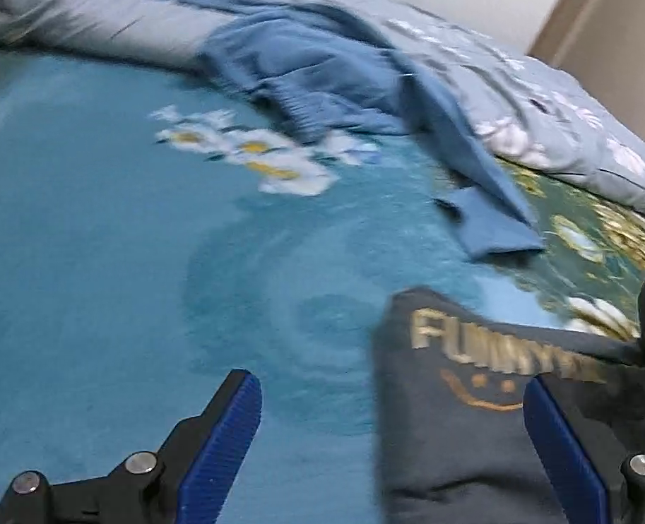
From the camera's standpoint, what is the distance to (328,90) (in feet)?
1.604

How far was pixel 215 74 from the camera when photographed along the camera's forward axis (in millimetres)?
445

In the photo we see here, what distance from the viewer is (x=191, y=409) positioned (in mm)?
201

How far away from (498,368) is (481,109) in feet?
1.469

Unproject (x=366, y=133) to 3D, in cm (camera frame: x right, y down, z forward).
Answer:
(4.7, -14.6, 47.6)

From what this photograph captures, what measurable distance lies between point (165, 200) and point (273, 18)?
34.1 centimetres

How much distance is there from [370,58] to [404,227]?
0.921 ft

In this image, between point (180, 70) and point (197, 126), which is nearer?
point (197, 126)

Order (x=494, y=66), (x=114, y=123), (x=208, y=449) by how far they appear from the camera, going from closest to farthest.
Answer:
(x=208, y=449), (x=114, y=123), (x=494, y=66)

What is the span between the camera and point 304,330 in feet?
0.843

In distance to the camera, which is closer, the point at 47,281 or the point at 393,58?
the point at 47,281

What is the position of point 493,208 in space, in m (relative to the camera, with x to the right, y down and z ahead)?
(0.170, -0.054, 0.409)

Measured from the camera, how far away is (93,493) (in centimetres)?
6.9

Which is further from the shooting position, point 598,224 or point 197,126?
point 598,224

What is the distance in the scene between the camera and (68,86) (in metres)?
0.372

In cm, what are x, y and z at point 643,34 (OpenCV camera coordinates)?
(212.0, -158.6, 204.2)

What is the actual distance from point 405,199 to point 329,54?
22.6 cm

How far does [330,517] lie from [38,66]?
1.701 feet

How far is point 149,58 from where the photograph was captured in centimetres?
43.8

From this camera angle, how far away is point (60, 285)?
0.224m

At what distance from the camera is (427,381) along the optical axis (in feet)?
0.727

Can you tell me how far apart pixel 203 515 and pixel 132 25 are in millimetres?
518

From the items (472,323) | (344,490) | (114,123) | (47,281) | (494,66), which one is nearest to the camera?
(344,490)
